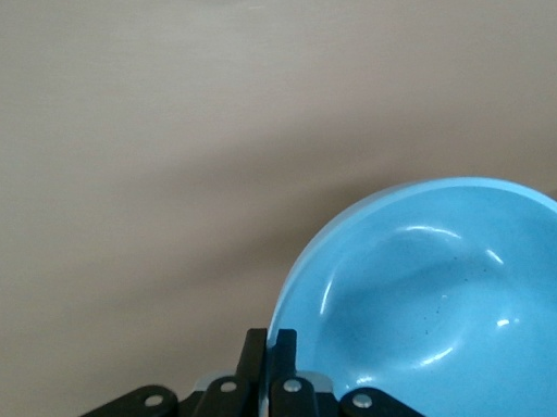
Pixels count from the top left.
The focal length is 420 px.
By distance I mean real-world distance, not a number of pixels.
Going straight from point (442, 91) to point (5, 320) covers 390 mm.
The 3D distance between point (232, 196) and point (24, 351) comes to 214 mm.
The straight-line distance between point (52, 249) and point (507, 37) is 387 mm.
